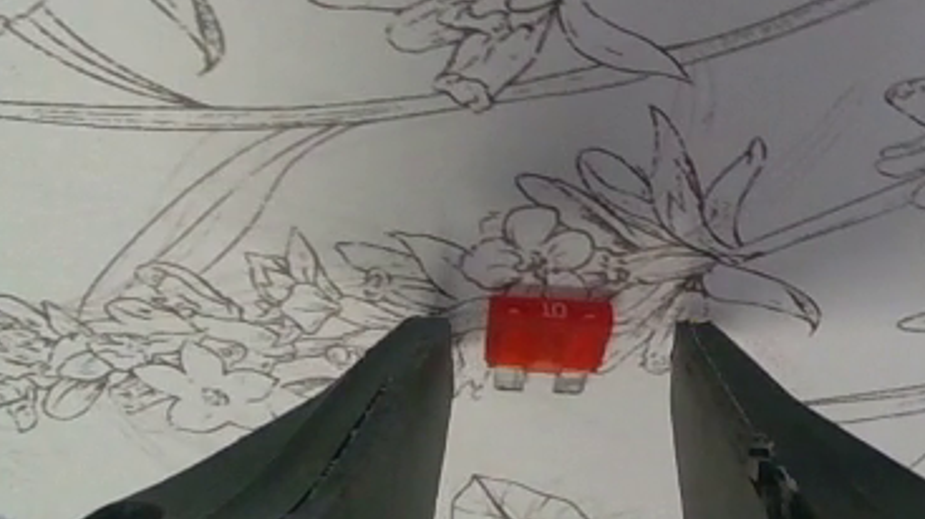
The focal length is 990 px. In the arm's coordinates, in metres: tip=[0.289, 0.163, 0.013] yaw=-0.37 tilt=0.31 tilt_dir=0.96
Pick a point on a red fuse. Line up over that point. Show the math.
Red fuse: pixel (558, 336)
Going straight down, the gripper lands at: (537, 335)
Offset right in the image: about 0.003 m
Offset up in the image: about 0.000 m
Image right, in the arm's axes = (cos(yaw), sin(yaw)) = (cos(-0.37), sin(-0.37)) = (0.932, -0.362)
Image up, in the arm's axes = (-sin(yaw), cos(yaw)) = (0.362, 0.932)
Move = offset right * image right + offset up * image up = 0.003 * (0.932, -0.362) + 0.000 * (0.362, 0.932) = (0.003, -0.001) m
Goal = tip + move = (0.289, 0.163) + (0.003, -0.001) = (0.292, 0.162) m
Distance to move = sqrt(0.003^2 + (-0.001)^2) = 0.003 m
Lined up before the move (within 0.02 m)? 0.003 < 0.02, so yes
